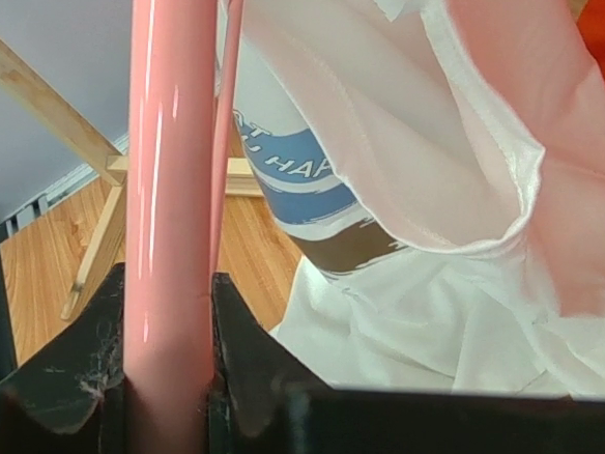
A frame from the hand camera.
**Question:** Depth reading at point (541, 385), in cm? Roughly is fine.
**Answer:** Looks like 39 cm.

**Question:** Of point (499, 336) and point (188, 174), which has the smaller depth?
**Answer:** Point (188, 174) is closer to the camera.

**Question:** is point (117, 161) closer than 40 cm to the camera
**Answer:** no

